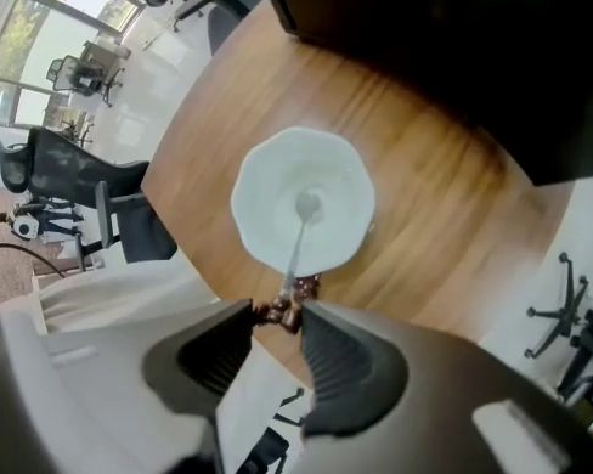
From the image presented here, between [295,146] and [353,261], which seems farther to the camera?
[353,261]

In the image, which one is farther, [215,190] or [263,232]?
[215,190]

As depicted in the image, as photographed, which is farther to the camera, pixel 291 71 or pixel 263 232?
pixel 291 71

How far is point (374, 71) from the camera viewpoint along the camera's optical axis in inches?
6.39

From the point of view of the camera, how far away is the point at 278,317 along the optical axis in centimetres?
10.6

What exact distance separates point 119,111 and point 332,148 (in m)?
3.37

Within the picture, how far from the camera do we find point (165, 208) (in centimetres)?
28.0

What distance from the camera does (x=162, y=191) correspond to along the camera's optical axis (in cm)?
27.9

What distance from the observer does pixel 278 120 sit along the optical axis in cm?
20.6

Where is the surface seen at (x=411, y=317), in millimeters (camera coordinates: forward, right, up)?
(194, 136, -97)

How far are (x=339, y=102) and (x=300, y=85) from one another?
0.06 m

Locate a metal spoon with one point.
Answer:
[304,220]

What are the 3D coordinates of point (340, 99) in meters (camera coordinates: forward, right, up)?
(0.181, 0.057, 0.163)

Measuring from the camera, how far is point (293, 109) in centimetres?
19.8

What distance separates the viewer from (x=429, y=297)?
18.6 cm

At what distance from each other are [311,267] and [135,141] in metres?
2.55

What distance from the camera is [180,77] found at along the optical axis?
1175mm

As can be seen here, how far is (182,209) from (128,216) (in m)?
0.93
